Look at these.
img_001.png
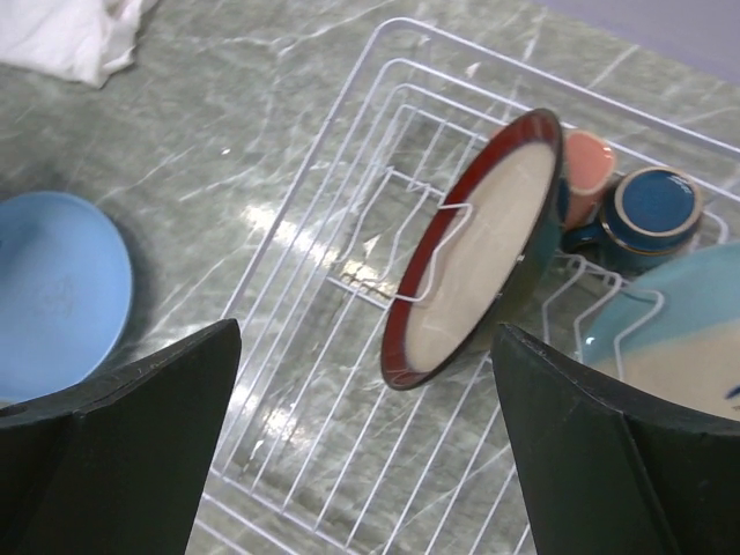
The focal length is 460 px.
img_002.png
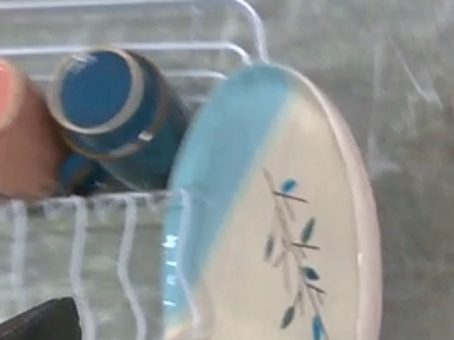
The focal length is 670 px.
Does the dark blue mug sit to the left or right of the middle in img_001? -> right
